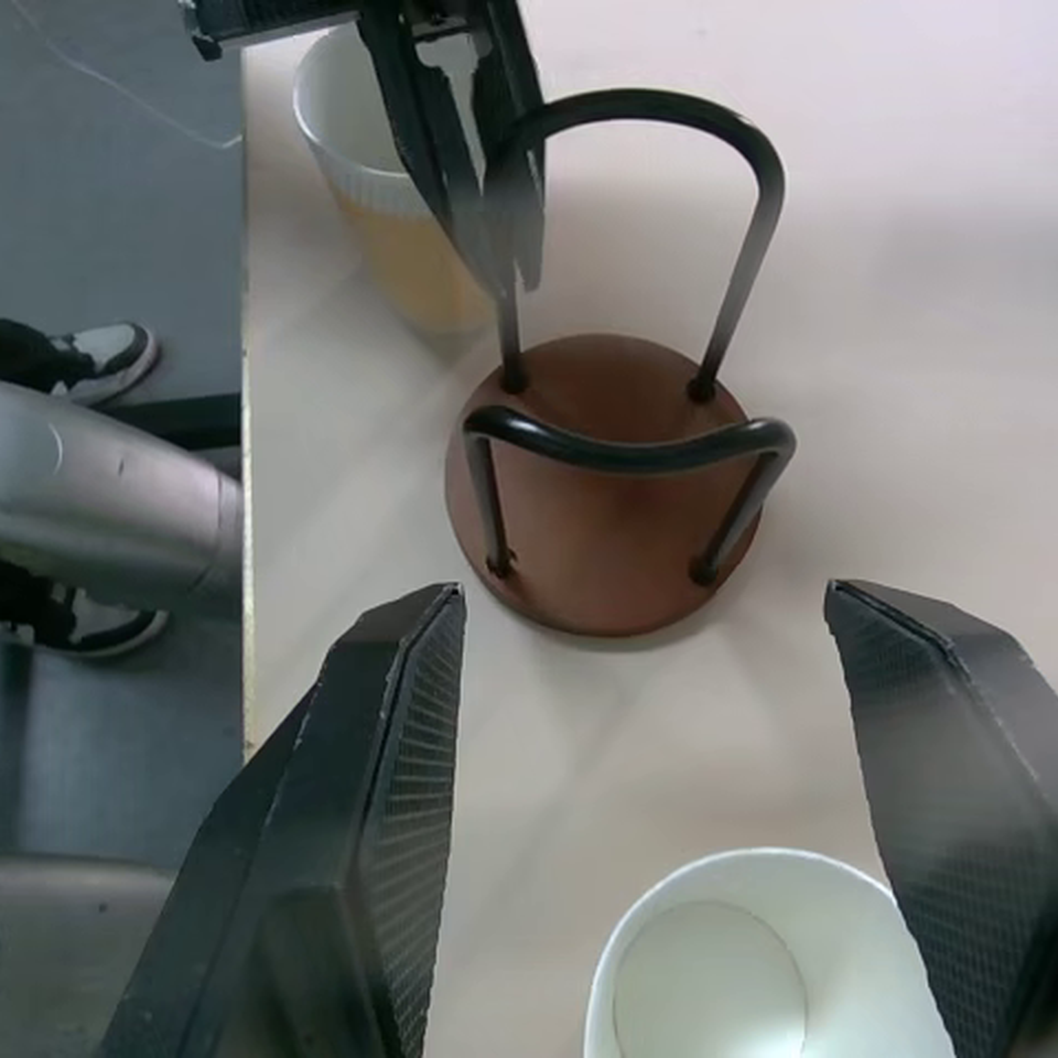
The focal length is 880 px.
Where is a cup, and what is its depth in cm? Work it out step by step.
Position in the image: (422, 274)
Edge pixels: (313, 47), (452, 333)
Apparent size = sqrt((452 - 313)^2 + (333 - 47)^2) = 318 px
Actual size: about 9.9 cm
Distance = focal length * actual size / apparent size = 880 * 9.9 / 318 = 27.4 cm
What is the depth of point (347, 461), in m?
0.298
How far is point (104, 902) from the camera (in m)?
0.369
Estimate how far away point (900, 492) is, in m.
0.292
